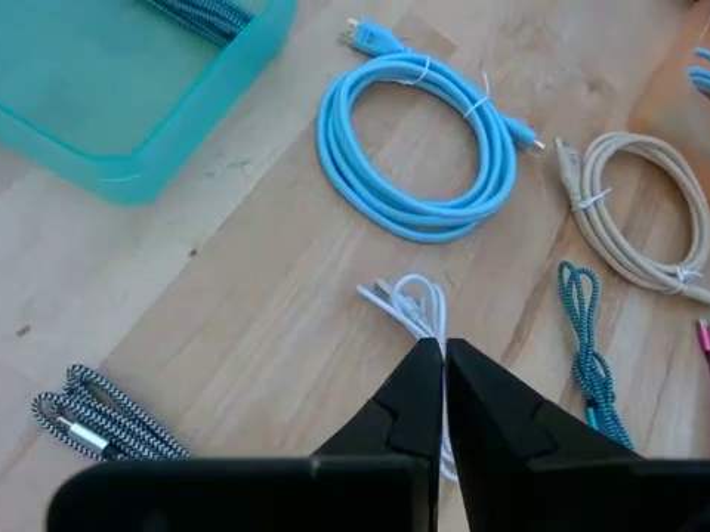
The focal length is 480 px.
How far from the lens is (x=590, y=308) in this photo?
31.4cm

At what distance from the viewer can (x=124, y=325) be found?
0.830 ft

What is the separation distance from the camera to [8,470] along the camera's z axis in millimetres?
222

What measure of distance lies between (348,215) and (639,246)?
0.776 feet

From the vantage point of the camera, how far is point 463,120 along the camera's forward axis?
13.95 inches

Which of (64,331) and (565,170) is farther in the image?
(565,170)

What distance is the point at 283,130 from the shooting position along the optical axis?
31.3 centimetres

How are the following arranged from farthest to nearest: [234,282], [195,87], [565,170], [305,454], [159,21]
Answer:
[565,170] > [159,21] > [234,282] > [305,454] > [195,87]

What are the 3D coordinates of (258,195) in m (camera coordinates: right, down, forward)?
(-0.057, -0.042, 0.294)

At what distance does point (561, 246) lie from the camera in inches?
13.39

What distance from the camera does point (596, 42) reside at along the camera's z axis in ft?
1.404

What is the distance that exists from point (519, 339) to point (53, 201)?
28.1 cm

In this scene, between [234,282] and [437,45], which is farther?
[437,45]

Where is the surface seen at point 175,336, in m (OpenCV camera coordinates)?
(-0.093, 0.037, 0.257)

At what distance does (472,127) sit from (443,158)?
4.0 centimetres

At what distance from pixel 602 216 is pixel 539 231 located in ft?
0.153

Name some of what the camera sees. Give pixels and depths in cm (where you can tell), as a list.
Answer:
- beige coil (644, 222): 37.0 cm
- small white cable (414, 305)
- teal braided cable (587, 343)
- large blue coil (414, 147): 33.5 cm
- teal bin (98, 89): 29.1 cm

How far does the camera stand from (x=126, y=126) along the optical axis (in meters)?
0.287
